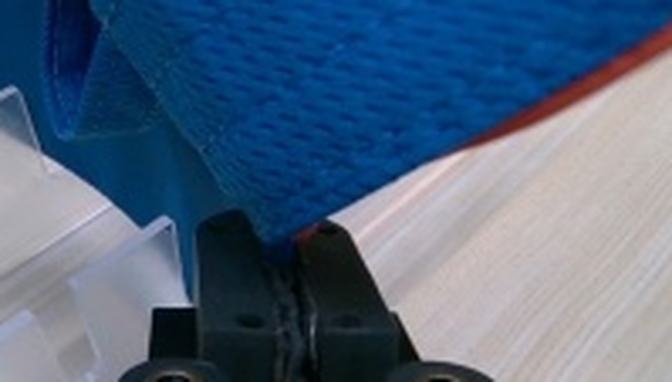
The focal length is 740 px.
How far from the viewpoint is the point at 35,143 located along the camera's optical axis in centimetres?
20.7

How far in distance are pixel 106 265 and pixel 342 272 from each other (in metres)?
0.08

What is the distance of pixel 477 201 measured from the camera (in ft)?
0.91

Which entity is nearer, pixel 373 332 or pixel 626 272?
pixel 373 332

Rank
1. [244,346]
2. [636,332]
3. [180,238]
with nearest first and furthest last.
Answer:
[244,346] → [180,238] → [636,332]

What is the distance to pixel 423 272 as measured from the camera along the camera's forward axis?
0.25 metres

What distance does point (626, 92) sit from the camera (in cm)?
33.3

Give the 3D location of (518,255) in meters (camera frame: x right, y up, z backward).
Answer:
(0.060, -0.022, -0.263)

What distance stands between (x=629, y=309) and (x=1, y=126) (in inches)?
7.98

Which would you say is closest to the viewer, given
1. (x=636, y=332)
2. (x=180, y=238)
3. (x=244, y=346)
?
(x=244, y=346)

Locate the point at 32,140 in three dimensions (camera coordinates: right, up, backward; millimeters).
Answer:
(-89, 15, -205)

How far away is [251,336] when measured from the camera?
80mm

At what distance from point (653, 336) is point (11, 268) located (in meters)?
0.20

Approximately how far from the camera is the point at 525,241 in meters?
0.27

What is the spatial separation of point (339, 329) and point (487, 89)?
0.119 ft

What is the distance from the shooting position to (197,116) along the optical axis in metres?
0.09

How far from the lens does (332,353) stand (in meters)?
0.08

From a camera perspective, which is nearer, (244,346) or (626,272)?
(244,346)

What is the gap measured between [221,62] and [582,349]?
0.19 metres

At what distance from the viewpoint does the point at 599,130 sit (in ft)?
1.03

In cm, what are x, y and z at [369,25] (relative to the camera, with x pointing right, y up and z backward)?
(0.4, 2.0, -9.4)

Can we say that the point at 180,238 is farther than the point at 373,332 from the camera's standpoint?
Yes

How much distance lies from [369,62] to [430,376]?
0.04 meters
